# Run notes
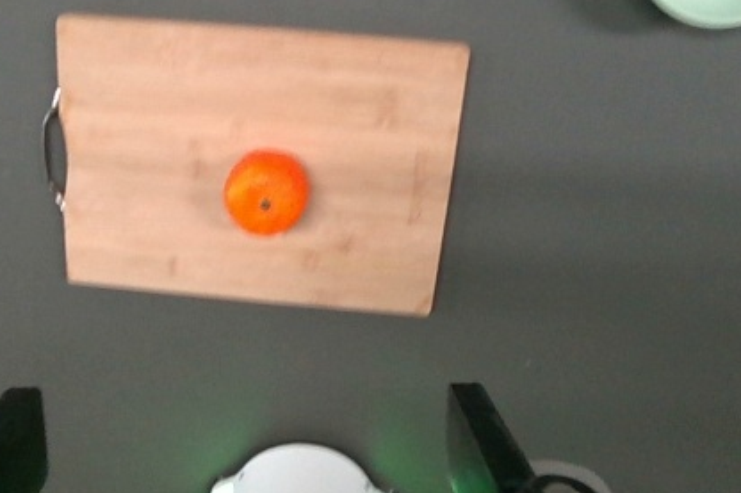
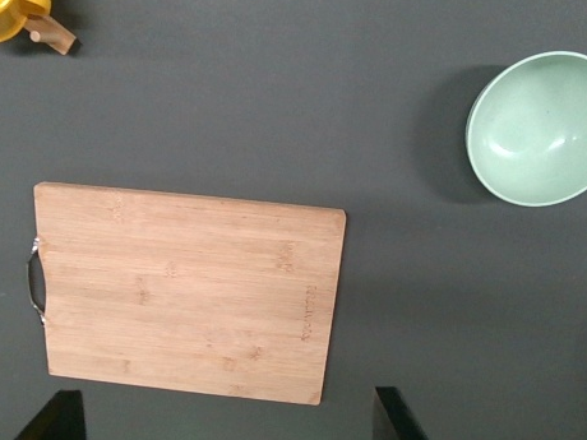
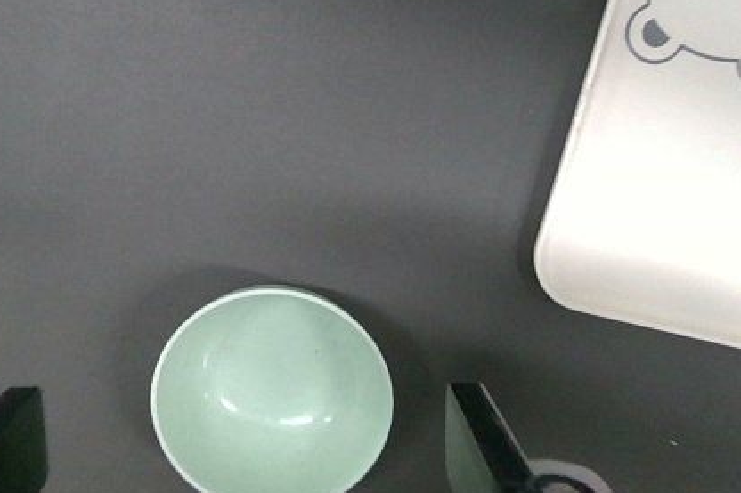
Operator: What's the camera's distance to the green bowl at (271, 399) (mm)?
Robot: 425 mm
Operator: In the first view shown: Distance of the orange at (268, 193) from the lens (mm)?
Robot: 529 mm
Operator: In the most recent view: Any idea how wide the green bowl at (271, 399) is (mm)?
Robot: 134 mm
